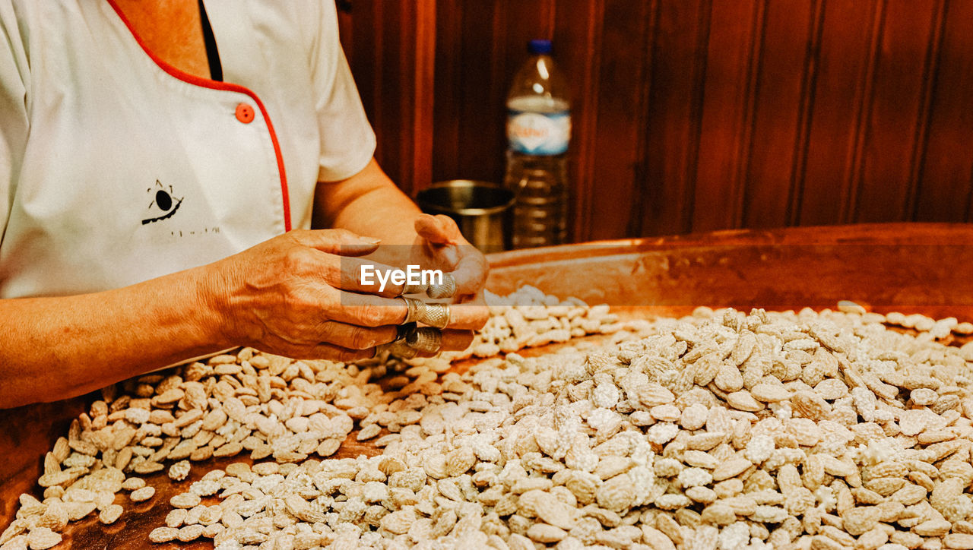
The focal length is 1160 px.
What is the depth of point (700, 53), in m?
1.626
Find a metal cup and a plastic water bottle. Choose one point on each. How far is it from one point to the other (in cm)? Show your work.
Metal cup: pixel (473, 210), depth ≈ 154.6 cm
Plastic water bottle: pixel (539, 150), depth ≈ 160.4 cm
Gap across the image ≈ 12.4 cm
Depth gap = 160.4 - 154.6 = 5.8 cm
Straight-line distance = √(gap across the image² + depth gap²) = √(12.4² + 5.8²) = 13.7 cm
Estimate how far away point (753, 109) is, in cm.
162.6
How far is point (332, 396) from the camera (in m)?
1.125
